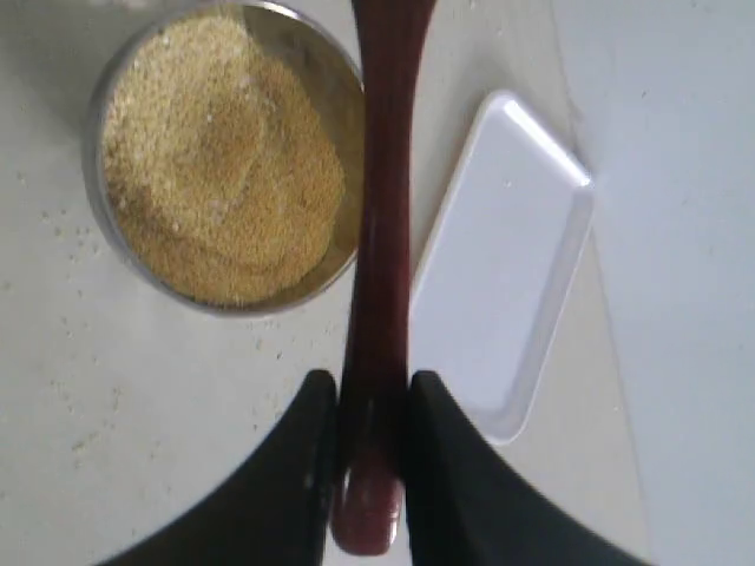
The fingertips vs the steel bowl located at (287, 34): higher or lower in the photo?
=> Lower
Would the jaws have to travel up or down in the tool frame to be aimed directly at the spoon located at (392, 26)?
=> Up
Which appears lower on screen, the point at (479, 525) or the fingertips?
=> The point at (479, 525)
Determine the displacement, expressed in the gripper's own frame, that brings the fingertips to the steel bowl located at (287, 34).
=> 3.7 cm left / 7.4 cm up / 17.9 cm forward
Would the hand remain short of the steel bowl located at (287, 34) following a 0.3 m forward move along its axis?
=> No
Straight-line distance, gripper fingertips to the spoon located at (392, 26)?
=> ~7.5 cm
